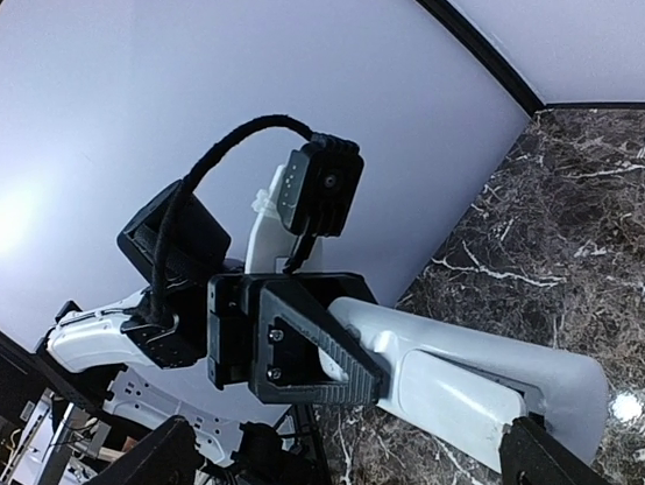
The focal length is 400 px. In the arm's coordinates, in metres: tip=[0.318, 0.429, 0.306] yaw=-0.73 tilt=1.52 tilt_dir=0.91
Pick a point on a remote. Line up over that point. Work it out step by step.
Remote: at (476, 386)
Spot straight below the gripper: below the image
Error right in the image ~ 0.019 m
Error up in the image ~ 0.025 m
Image right, in the arm's axes = (cos(yaw), sin(yaw)) = (cos(-0.73), sin(-0.73)) = (0.745, -0.667)
Image up, in the arm's axes = (-sin(yaw), cos(yaw)) = (0.667, 0.745)
Move = error right * image right + error up * image up = 0.019 * (0.745, -0.667) + 0.025 * (0.667, 0.745) = (0.031, 0.006) m
Target = tip + move = (0.318, 0.429) + (0.031, 0.006) = (0.349, 0.435) m
Distance to move = sqrt(0.031**2 + 0.006**2) = 0.032 m
Lined up to begin with (within 0.02 m)? 0.032 >= 0.02, so no
